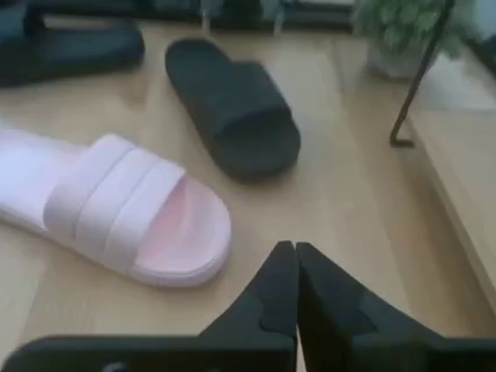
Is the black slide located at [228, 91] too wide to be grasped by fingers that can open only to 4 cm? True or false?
true

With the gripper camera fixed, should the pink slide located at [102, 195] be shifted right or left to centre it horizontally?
right

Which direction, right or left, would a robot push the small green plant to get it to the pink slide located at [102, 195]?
left

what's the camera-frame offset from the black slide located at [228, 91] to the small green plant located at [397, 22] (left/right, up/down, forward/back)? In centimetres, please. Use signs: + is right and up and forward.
(+18.3, +9.7, +6.2)

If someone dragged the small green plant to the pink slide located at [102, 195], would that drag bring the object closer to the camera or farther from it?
closer

